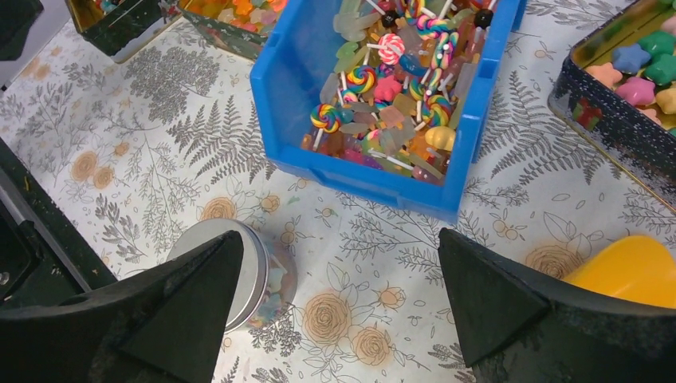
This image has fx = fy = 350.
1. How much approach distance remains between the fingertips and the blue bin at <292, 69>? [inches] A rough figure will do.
Roughly 6 in.
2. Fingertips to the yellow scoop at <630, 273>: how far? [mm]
My estimate: 167 mm.
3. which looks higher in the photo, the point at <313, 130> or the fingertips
In the photo, the point at <313, 130> appears higher than the fingertips.
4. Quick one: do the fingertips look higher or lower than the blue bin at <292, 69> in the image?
In the image, the fingertips appear lower than the blue bin at <292, 69>.
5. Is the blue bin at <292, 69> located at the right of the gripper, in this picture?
nope
